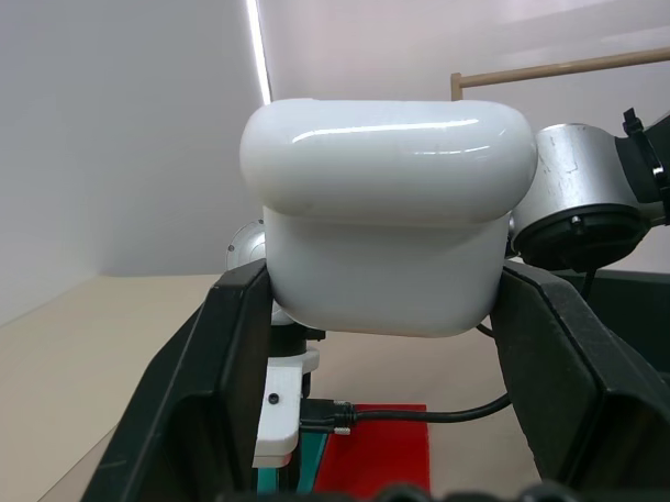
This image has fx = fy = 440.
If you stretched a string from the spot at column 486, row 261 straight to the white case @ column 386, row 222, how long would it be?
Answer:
2.2 cm
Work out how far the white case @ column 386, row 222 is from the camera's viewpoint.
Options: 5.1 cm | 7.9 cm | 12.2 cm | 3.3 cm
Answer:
7.9 cm
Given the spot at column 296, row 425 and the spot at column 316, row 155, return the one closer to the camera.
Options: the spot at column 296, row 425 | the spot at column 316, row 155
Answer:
the spot at column 316, row 155
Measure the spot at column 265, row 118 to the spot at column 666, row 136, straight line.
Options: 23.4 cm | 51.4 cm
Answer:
23.4 cm
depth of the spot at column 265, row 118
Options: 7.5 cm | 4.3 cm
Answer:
7.5 cm
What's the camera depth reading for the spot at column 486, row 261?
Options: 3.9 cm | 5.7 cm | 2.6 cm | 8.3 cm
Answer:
8.3 cm
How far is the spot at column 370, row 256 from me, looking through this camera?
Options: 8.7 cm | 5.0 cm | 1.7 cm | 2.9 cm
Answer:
8.7 cm
